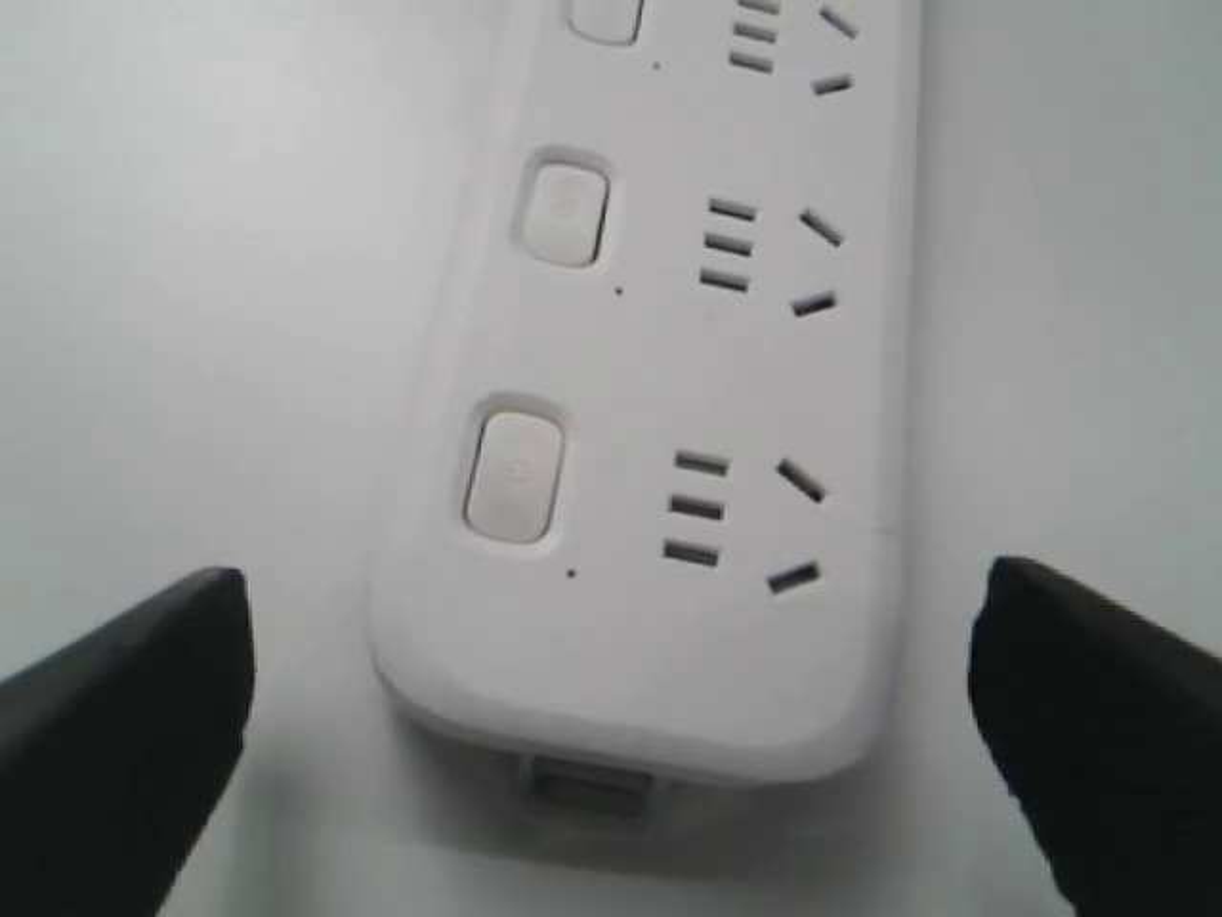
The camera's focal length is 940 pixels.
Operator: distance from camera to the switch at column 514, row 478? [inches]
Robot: Roughly 4.9 inches.
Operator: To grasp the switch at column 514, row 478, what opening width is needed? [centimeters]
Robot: It's about 1.2 centimeters across.
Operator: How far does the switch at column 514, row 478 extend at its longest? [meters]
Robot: I make the switch at column 514, row 478 about 0.019 meters.
